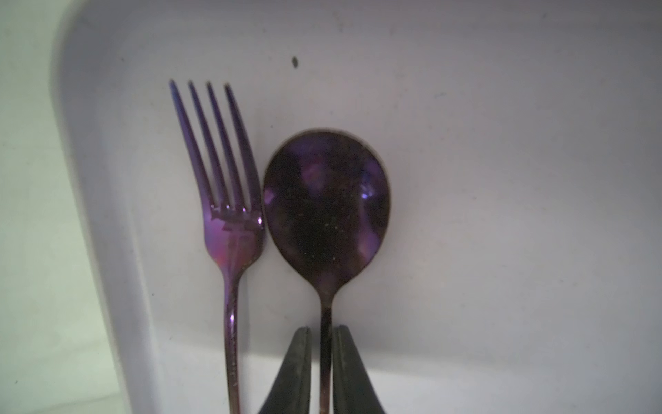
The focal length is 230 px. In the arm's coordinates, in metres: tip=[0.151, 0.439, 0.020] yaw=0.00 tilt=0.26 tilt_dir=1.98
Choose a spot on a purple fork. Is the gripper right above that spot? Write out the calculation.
Purple fork: at (229, 222)
Where the gripper would land: (326, 339)
Error right in the image ≈ -0.036 m
Error up in the image ≈ 0.046 m
Image right, in the arm's axes = (cos(yaw), sin(yaw)) = (cos(0.00), sin(0.00)) = (1.000, 0.000)
Image up, in the arm's axes = (-sin(yaw), cos(yaw)) = (0.000, 1.000)
Move = error right · image right + error up · image up = -0.036 · (1.000, 0.000) + 0.046 · (0.000, 1.000) = (-0.036, 0.046) m
Target = tip + move = (0.151, 0.439) + (-0.036, 0.046) = (0.115, 0.485) m
Distance to move = √((-0.036)² + 0.046²) = 0.058 m
Lined up (within 0.02 m)? 0.058 ≥ 0.02, so no
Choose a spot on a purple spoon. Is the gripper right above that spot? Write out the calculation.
Purple spoon: at (326, 207)
Where the gripper would land: (326, 339)
Error right in the image ≈ 0.000 m
Error up in the image ≈ 0.054 m
Image right, in the arm's axes = (cos(yaw), sin(yaw)) = (cos(0.00), sin(0.00)) = (1.000, 0.000)
Image up, in the arm's axes = (-sin(yaw), cos(yaw)) = (0.000, 1.000)
Move = error right · image right + error up · image up = 0.000 · (1.000, 0.000) + 0.054 · (0.000, 1.000) = (0.000, 0.054) m
Target = tip + move = (0.151, 0.439) + (0.000, 0.054) = (0.151, 0.493) m
Distance to move = √(0.000² + 0.054²) = 0.054 m
Lined up (within 0.02 m)? 0.054 ≥ 0.02, so no
